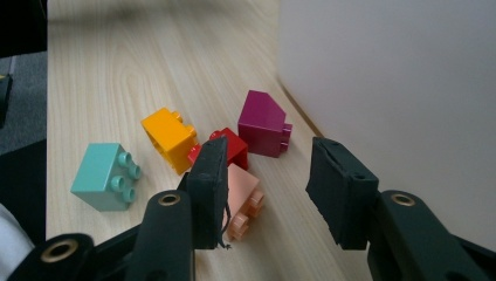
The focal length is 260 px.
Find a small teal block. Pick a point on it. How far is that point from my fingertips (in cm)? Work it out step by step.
Where the fingertips would meet: at (267, 155), depth ≈ 11.2 cm
Small teal block: at (109, 172), depth ≈ 14.2 cm
Ahead = object depth - fingertip depth = 14.2 - 11.2 = 3.0 cm
Right of the fingertips ≈ -8.6 cm
Down from the fingertips ≈ 1.2 cm
Distance = sqrt(ahead^2 + right^2 + down^2) = sqrt(3.0^2 + (-8.6)^2 + 1.2^2) = 9.2 cm
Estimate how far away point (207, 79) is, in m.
0.229
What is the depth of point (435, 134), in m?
0.097
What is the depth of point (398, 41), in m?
0.095
